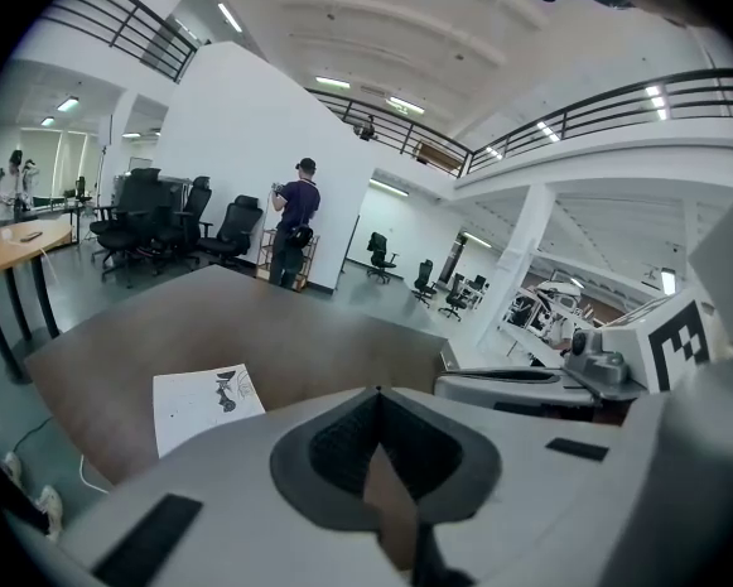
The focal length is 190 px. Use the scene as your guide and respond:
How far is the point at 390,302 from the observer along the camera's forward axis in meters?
3.66

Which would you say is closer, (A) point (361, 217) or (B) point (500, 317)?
(B) point (500, 317)

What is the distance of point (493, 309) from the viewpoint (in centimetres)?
195.1

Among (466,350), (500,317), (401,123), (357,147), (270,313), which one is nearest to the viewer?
(270,313)

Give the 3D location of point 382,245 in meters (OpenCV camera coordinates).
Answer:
(0.436, -1.291, 5.002)

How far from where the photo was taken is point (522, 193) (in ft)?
6.65

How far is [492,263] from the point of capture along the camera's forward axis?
559.7 centimetres

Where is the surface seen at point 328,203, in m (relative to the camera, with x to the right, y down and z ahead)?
(-0.535, -1.254, 2.504)

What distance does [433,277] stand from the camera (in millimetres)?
5666

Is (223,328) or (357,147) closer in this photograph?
(223,328)

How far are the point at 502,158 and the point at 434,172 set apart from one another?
149.5cm

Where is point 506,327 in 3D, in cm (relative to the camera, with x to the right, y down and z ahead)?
(151.4, 37.0, 175.7)

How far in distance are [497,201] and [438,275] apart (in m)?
2.84

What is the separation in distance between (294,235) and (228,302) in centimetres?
144.0

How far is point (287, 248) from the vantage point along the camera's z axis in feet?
6.38

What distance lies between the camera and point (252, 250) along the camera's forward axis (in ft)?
8.08

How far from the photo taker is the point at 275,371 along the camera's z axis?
15.73 inches

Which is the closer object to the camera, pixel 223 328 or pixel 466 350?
pixel 223 328

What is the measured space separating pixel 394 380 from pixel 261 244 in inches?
99.91

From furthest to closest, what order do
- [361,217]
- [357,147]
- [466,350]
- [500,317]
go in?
[361,217]
[357,147]
[500,317]
[466,350]

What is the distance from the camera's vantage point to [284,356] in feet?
1.49

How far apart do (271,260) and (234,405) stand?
6.569ft

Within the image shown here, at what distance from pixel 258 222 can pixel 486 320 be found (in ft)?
10.66
